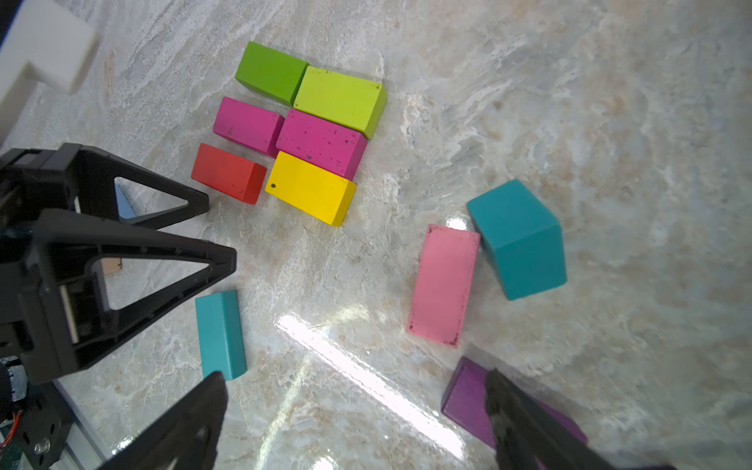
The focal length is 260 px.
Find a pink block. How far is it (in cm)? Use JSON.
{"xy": [450, 247], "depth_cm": 14.7}
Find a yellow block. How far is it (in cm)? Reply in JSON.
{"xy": [301, 183], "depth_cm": 18.3}
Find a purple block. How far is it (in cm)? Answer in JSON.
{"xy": [463, 404], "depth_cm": 14.0}
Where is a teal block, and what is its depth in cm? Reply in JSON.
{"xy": [518, 226], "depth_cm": 12.9}
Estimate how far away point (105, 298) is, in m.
0.124
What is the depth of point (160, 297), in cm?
13.9
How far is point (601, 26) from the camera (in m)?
0.144
